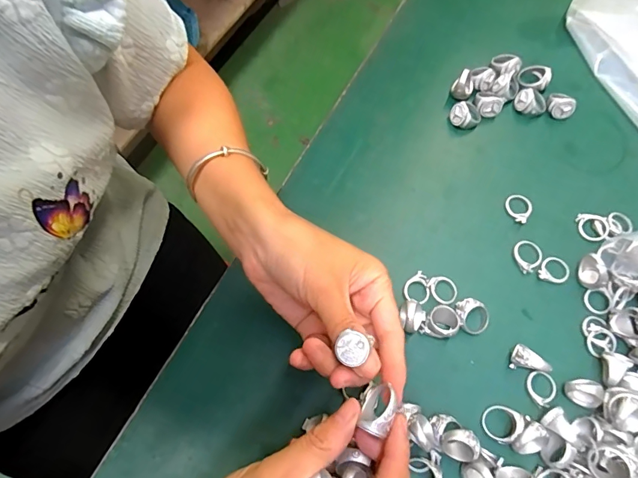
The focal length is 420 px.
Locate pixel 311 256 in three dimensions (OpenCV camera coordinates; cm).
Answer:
(-0.4, 1.0, 23.8)

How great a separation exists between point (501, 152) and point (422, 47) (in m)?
0.139

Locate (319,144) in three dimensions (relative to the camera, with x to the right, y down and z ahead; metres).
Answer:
(0.000, -0.086, 0.382)

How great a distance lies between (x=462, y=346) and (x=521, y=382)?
0.157ft

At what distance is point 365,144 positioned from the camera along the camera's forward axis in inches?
15.10

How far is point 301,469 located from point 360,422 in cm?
3.5

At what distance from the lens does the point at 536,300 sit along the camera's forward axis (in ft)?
1.106

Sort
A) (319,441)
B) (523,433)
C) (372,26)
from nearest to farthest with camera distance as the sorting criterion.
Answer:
(319,441) → (523,433) → (372,26)

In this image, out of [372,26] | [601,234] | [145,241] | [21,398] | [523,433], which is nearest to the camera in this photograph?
[523,433]

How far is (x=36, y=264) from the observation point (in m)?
0.243

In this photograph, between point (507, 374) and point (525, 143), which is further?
point (525, 143)

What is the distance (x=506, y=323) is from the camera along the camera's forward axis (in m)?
0.328

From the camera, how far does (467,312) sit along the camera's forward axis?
317 millimetres

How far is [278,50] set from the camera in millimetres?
1347

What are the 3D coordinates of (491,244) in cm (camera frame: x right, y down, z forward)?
(14.4, 0.4, 35.3)

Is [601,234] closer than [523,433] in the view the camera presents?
No

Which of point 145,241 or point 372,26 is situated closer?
point 145,241

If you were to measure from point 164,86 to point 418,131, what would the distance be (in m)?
0.225

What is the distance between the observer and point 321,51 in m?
1.326

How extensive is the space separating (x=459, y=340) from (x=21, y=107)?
1.056 ft

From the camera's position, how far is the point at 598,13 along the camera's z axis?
16.57 inches

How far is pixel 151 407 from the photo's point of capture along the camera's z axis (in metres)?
0.302

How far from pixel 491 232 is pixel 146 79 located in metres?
0.303
